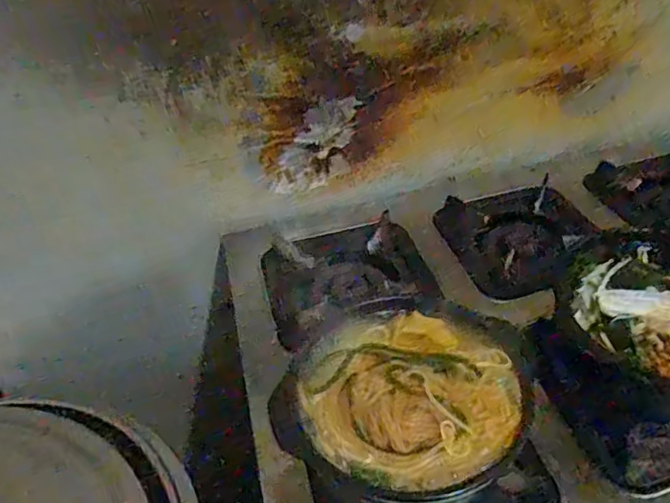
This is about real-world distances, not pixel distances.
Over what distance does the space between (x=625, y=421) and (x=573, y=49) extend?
0.477m

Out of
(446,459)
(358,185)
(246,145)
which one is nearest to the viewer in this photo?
(446,459)

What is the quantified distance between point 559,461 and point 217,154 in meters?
0.498

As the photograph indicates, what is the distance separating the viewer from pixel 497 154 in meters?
0.743

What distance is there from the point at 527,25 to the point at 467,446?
1.760 ft

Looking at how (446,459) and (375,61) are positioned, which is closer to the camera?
(446,459)

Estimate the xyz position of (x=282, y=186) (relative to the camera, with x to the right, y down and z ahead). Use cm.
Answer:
(-6.6, -8.3, 70.1)

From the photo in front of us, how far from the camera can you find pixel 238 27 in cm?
55.9

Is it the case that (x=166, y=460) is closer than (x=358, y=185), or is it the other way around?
(x=166, y=460)

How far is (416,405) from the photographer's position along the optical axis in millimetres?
372

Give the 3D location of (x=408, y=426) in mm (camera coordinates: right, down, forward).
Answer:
(50, 118, 362)

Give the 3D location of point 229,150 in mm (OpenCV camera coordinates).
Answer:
(-126, -123, 669)

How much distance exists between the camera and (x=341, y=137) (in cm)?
67.6

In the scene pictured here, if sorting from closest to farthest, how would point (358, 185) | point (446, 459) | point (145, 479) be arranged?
point (446, 459), point (145, 479), point (358, 185)

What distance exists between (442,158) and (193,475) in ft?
1.617

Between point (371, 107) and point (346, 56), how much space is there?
7.5cm

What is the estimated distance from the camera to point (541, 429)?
1.470ft

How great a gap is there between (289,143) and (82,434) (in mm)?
406

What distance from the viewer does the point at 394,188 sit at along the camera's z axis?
718mm

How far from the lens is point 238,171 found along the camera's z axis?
0.681 meters

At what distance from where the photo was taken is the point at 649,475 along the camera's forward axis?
414mm

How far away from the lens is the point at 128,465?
59.4 centimetres

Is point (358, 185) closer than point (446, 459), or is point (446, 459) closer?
point (446, 459)
